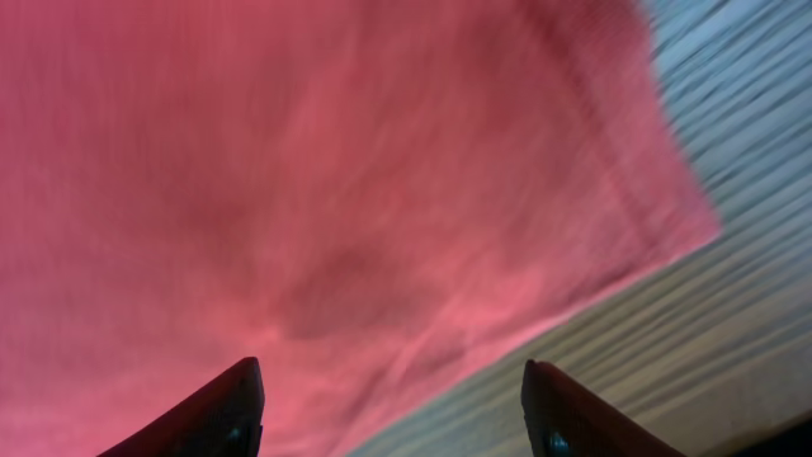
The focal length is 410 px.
Input: Fingertips to the red cloth at (334, 185), what's the distance? (in centimetres) Leave out the unit.
Output: 4.6
